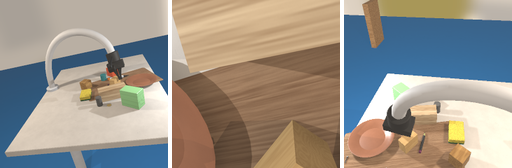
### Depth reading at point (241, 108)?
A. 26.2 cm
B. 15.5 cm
B

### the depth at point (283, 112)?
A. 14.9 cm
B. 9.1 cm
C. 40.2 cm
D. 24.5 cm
A

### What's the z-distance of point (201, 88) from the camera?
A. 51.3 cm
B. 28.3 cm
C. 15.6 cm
C

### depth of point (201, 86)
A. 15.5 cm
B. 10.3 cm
A

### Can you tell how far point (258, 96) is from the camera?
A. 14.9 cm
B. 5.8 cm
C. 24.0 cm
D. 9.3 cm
A

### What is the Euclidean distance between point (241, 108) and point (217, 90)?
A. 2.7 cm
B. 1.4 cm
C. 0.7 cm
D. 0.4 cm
A

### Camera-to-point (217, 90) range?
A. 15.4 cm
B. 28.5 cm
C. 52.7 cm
A

